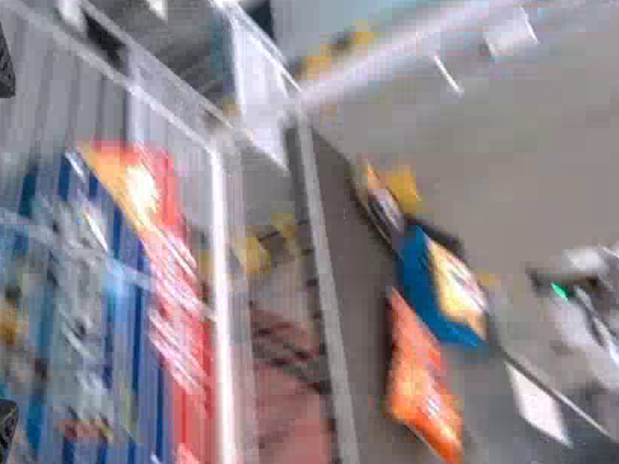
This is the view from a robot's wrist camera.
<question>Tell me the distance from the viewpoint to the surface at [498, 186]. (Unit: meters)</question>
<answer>The depth is 1.764 m.</answer>
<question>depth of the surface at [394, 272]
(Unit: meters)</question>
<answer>Around 1.408 m.</answer>
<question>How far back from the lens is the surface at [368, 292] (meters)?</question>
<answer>I'd say 1.239 m.</answer>
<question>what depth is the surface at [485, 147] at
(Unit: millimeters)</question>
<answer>Close to 1658 mm.</answer>
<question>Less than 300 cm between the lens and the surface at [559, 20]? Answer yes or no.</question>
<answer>Yes.</answer>
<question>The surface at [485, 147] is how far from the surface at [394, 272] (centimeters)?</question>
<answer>Straight line: 49.2 cm.</answer>
